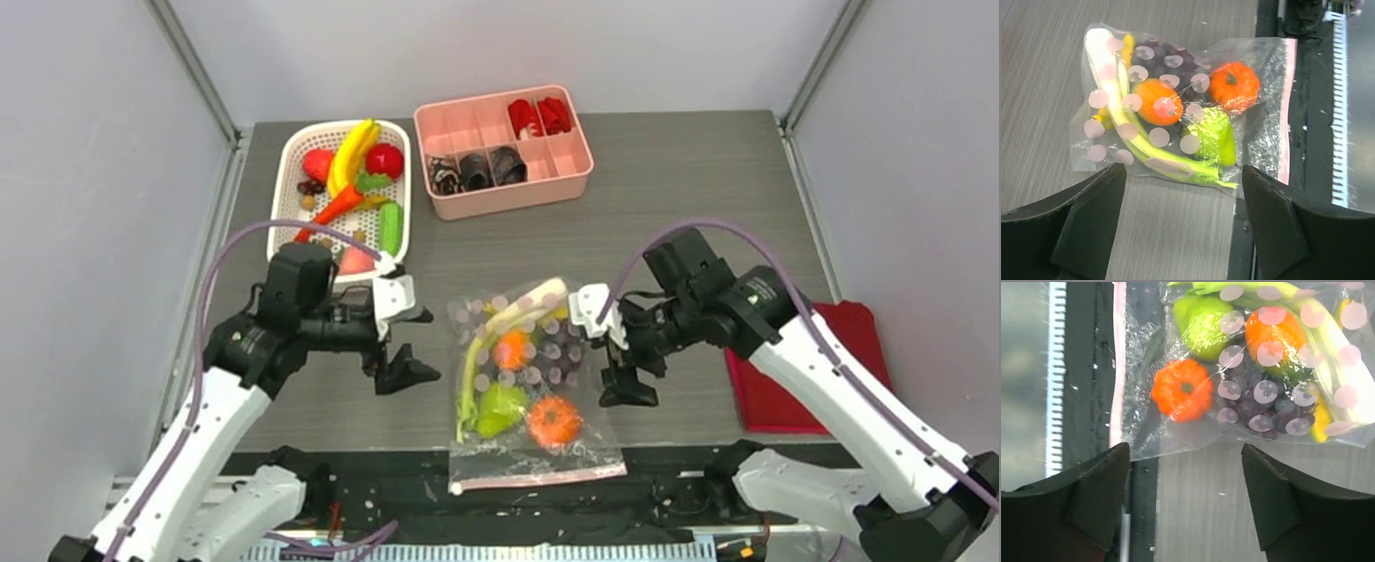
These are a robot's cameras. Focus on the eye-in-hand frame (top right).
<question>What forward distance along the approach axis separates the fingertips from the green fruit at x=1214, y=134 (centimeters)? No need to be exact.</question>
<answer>12 centimeters</answer>
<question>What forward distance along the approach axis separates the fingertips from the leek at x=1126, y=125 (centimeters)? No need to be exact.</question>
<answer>12 centimeters</answer>
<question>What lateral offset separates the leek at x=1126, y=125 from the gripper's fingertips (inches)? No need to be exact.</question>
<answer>3 inches left</answer>
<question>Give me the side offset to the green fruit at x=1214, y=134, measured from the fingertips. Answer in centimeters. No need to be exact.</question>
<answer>4 centimeters right</answer>
